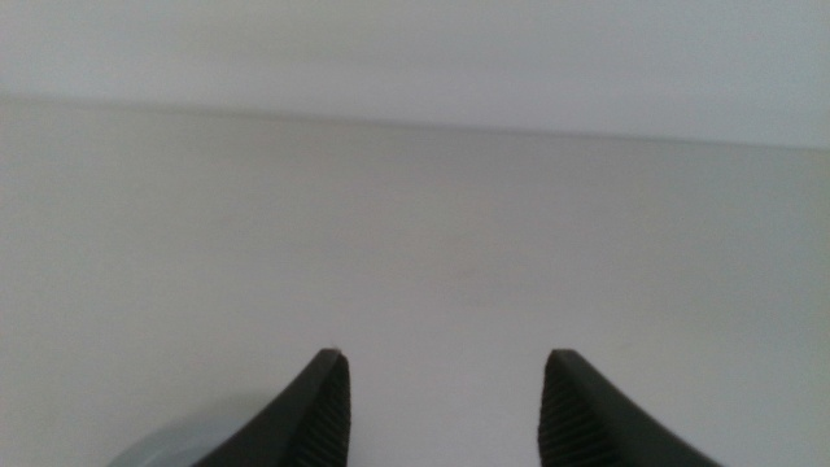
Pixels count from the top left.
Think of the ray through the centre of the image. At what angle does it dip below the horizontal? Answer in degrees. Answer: 52°
